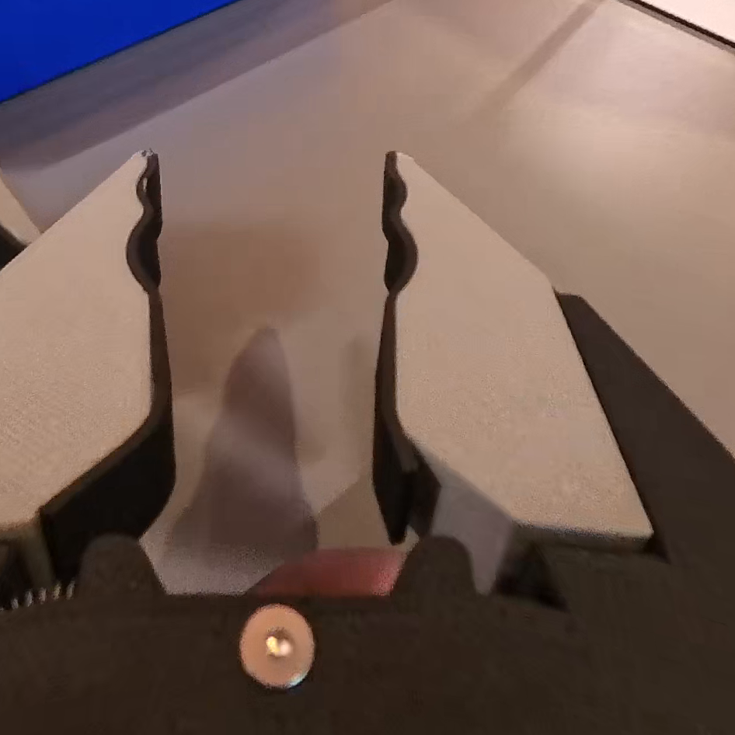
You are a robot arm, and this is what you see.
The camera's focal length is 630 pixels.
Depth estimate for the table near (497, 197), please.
It's about 0.250 meters away.
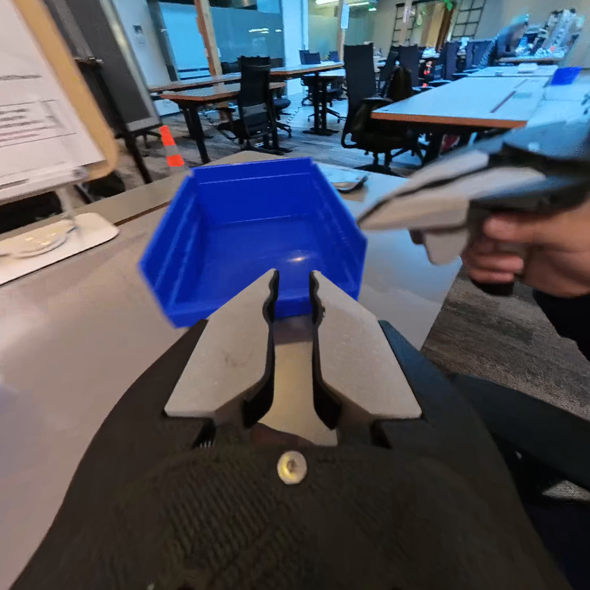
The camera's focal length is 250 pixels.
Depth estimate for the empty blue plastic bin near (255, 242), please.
It's about 0.430 meters away.
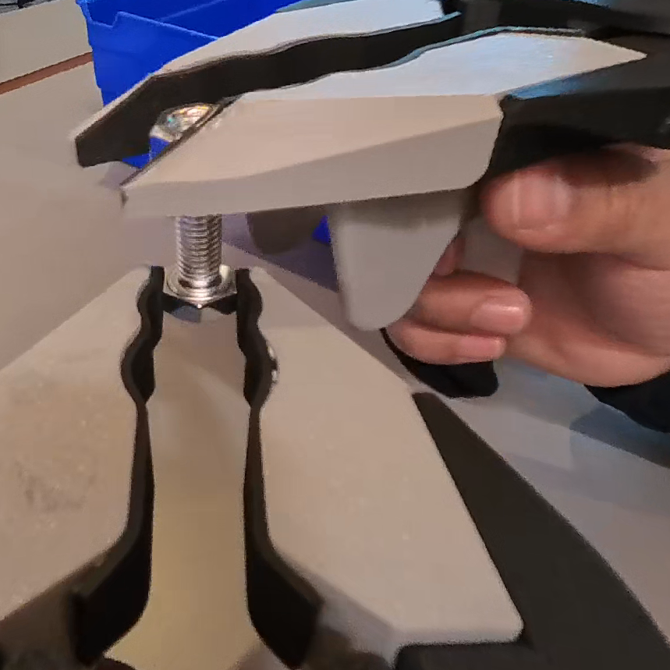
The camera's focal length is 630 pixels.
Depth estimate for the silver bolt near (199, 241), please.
It's about 0.127 meters away.
